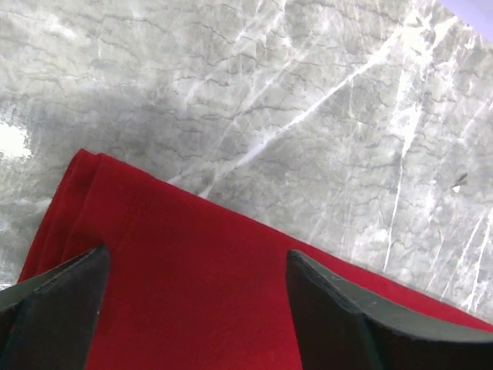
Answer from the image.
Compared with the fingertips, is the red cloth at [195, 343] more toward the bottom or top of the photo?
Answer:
Bottom.
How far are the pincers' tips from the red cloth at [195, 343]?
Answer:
5.5 cm.
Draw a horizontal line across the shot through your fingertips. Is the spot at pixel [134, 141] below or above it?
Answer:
Above.
